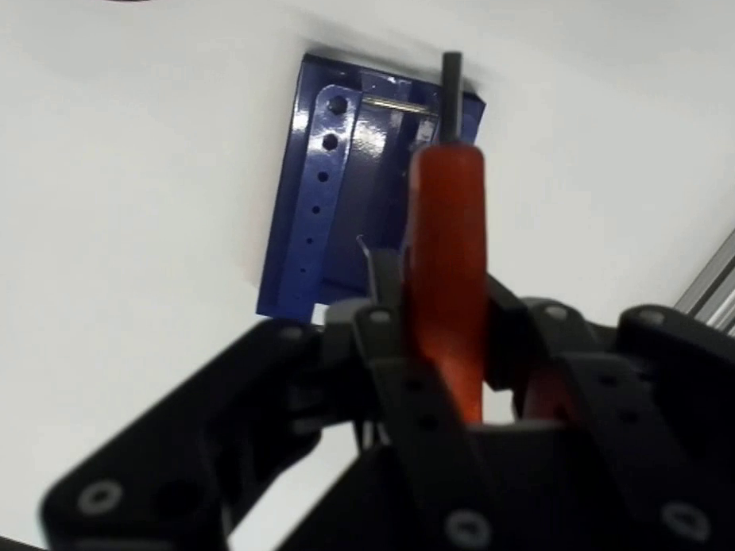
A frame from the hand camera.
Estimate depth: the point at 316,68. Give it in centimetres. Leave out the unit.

37.4

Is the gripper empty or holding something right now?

It's holding a tool with a red-orange handle.

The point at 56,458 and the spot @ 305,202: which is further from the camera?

point at 56,458

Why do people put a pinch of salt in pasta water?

It seasons the pasta from the inside as it cooks.

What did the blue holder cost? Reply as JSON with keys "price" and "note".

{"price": null, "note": "can't tell the price from a photo"}

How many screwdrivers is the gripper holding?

Just one

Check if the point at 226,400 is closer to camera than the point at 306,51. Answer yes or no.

yes

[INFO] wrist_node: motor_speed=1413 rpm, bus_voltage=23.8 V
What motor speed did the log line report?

The log line reported a motor speed of 1413 rpm.

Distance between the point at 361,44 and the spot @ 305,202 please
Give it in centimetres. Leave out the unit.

11.4

